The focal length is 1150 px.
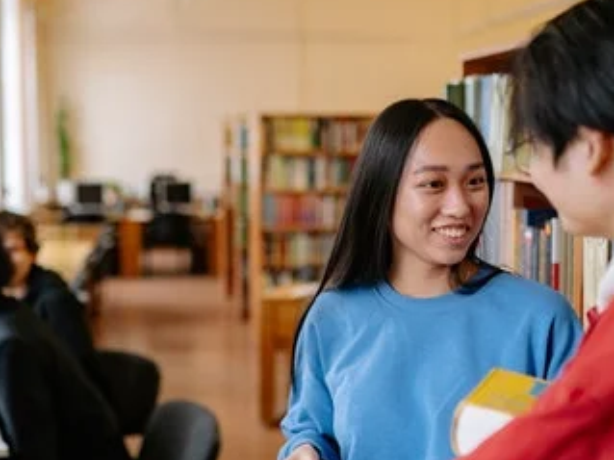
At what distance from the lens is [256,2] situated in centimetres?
1438

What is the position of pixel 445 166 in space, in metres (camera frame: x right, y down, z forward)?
(0.21, -0.10, 1.78)

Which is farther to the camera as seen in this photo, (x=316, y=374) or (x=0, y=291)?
(x=0, y=291)

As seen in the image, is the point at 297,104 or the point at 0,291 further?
the point at 297,104

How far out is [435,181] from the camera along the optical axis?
1774mm

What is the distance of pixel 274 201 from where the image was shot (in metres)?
9.27

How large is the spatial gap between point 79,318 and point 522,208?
6.59 ft

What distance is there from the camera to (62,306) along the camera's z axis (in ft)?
13.6

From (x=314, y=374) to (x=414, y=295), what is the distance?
21 cm

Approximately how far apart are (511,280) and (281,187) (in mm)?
7567

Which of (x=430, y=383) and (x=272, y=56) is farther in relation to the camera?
(x=272, y=56)

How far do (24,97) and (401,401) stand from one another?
1069cm

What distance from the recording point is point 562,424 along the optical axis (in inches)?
37.7

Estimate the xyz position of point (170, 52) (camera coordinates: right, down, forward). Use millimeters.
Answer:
(-1687, -2179, 14263)

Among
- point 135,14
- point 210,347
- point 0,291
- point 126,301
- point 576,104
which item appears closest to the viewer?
point 576,104

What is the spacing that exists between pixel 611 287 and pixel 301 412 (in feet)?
2.80

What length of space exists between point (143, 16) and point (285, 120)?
5426 mm

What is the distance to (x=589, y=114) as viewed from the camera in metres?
1.05

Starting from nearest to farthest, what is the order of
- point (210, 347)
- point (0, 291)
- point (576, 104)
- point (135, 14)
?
point (576, 104), point (0, 291), point (210, 347), point (135, 14)

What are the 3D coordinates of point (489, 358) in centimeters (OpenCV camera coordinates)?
(27, 19, 168)

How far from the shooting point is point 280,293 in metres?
6.63

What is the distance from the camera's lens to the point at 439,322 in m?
1.72

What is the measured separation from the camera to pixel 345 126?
940cm
